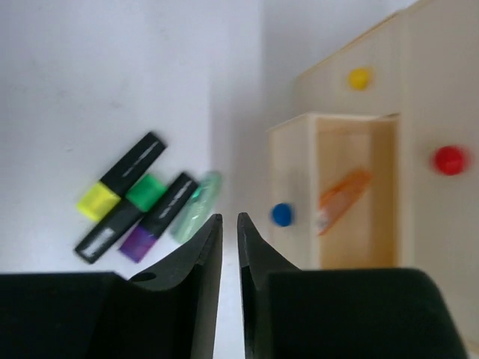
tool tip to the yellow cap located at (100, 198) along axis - 3.5 inches.
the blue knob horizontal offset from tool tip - Right 1.5 inches.
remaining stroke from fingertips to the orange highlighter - 3.4 inches.
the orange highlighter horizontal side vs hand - Right.
